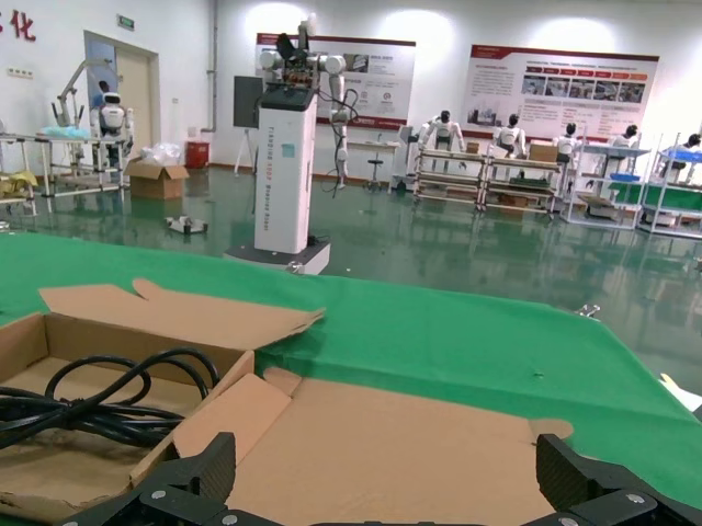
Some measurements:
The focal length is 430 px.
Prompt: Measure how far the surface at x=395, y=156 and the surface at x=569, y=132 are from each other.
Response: Somewhere around 2.56 metres.

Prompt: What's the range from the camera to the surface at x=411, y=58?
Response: That's 6.44 metres.

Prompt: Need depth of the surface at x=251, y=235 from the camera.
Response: Maybe 4.17 metres.

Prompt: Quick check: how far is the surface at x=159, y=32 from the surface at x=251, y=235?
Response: roughly 4.22 metres

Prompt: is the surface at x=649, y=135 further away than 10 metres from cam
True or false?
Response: false

